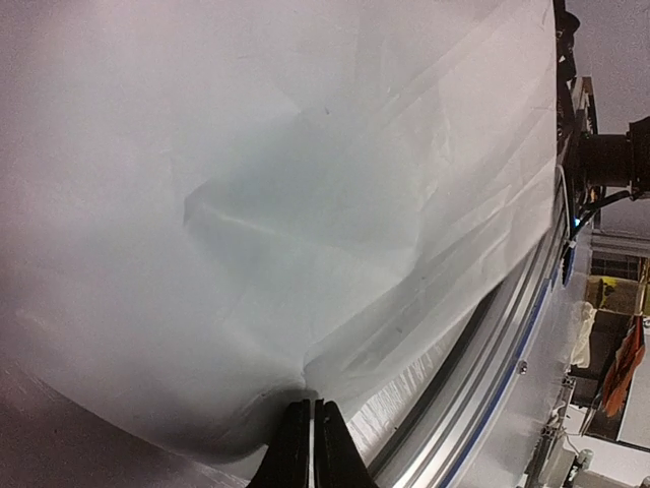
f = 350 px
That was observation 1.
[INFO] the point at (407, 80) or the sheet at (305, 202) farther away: The point at (407, 80)
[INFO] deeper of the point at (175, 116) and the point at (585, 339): The point at (585, 339)
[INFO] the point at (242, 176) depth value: 7.6 centimetres
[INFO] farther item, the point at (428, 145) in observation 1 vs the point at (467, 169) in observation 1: The point at (467, 169) in observation 1
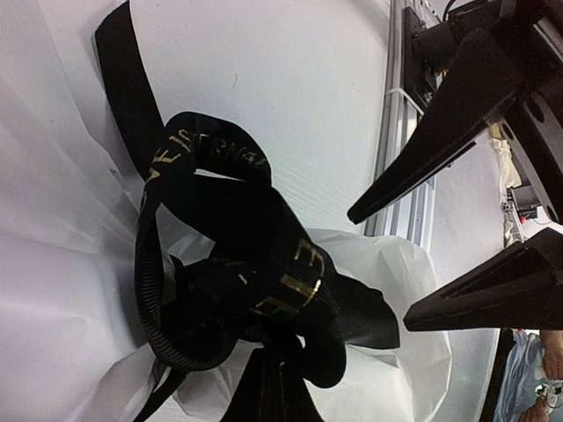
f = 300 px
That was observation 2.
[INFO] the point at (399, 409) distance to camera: 12.1 centimetres
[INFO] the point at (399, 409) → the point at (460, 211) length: 32.3 centimetres
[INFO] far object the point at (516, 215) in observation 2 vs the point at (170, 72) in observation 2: The point at (516, 215) in observation 2
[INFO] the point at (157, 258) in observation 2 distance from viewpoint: 8.0 centimetres
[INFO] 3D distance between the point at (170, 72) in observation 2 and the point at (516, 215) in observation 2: 80.1 centimetres
